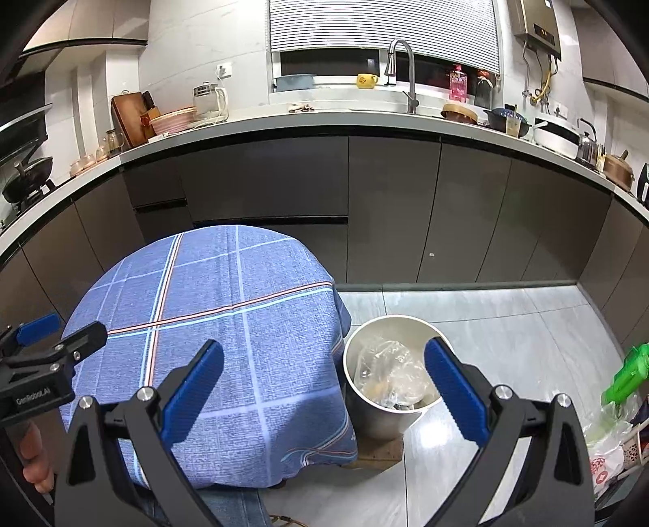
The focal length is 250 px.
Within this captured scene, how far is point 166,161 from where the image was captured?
80.5 cm

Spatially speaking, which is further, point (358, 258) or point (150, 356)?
point (358, 258)

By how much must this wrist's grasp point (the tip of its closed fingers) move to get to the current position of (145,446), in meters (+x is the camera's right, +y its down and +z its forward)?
(-0.049, 0.011, -0.089)

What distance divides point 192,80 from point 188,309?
4.798 ft

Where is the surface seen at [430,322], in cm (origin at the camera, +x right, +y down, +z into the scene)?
(46.5, 23.4, 101.8)

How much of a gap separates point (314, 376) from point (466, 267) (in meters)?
1.07

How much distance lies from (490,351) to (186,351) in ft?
3.56

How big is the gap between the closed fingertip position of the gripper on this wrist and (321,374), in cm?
16.8

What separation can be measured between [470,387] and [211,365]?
104 millimetres

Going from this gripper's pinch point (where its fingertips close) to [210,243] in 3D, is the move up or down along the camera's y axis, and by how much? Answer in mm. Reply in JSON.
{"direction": "up", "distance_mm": 95}

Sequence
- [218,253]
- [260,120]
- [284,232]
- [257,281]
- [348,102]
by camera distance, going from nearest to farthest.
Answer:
[257,281] → [218,253] → [260,120] → [284,232] → [348,102]

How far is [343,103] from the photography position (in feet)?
3.71

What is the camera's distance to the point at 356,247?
1.04 m

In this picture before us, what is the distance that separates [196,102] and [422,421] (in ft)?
5.80

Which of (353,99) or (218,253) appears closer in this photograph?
(218,253)

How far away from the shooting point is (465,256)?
1027mm

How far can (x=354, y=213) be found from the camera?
936 millimetres

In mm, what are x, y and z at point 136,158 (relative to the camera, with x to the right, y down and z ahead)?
(-823, -487, 775)

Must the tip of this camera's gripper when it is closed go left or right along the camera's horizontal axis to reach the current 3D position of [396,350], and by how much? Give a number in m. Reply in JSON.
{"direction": "right", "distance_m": 0.126}

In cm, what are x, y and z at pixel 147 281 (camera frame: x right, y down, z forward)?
(-35.7, 2.2, 40.9)

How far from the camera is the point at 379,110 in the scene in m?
1.13

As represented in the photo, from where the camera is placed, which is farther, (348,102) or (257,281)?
(348,102)

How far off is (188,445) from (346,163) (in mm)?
869

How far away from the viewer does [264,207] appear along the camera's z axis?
937 mm

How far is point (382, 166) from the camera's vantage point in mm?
813

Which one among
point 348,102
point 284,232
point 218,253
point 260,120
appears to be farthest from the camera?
point 348,102

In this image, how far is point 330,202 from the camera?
0.91 meters
